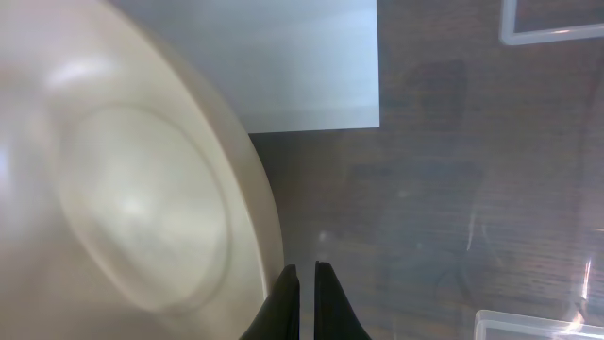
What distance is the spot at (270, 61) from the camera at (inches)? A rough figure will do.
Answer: 5in
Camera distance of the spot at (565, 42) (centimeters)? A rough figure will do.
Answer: 10cm
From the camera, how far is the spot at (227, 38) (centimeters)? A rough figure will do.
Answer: 13cm
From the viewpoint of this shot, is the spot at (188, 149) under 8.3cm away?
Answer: nope
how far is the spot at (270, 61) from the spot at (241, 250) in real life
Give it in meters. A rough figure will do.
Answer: 0.09m
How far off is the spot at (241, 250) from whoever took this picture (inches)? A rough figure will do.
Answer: 6in
